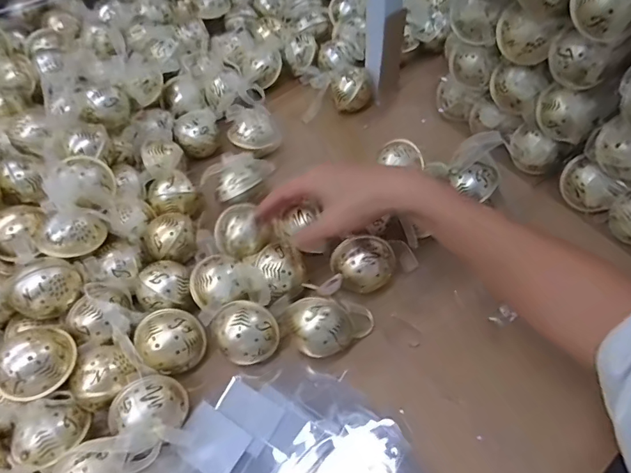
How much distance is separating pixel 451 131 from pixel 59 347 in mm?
494

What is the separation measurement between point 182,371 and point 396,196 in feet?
0.793

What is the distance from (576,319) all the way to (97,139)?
1.577 ft

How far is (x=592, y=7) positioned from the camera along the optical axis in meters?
0.355

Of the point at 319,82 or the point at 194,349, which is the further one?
the point at 319,82

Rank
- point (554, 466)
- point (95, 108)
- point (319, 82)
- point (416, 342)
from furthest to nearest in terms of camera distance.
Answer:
point (319, 82)
point (95, 108)
point (416, 342)
point (554, 466)

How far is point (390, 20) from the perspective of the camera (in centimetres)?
52.2

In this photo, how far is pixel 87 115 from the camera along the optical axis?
52.5 centimetres

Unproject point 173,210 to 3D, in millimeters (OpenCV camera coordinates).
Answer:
(-154, -28, 498)

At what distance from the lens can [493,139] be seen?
0.438 m

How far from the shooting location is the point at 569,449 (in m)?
0.354

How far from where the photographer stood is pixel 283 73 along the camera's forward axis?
64.5 centimetres

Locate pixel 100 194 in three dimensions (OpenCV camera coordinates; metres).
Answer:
(-0.213, -0.041, 0.454)

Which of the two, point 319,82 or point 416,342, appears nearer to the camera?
point 416,342

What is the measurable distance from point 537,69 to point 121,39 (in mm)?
460

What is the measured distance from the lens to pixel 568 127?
1.478 ft

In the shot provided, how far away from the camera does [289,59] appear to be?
62.2 cm

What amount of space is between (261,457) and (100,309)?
194 mm

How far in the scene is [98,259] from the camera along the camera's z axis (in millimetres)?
441

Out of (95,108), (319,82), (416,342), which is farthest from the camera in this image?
(319,82)

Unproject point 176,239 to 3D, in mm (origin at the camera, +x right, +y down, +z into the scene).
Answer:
(-140, 3, 460)

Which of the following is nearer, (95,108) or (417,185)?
(417,185)

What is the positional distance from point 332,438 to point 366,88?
41.1 centimetres
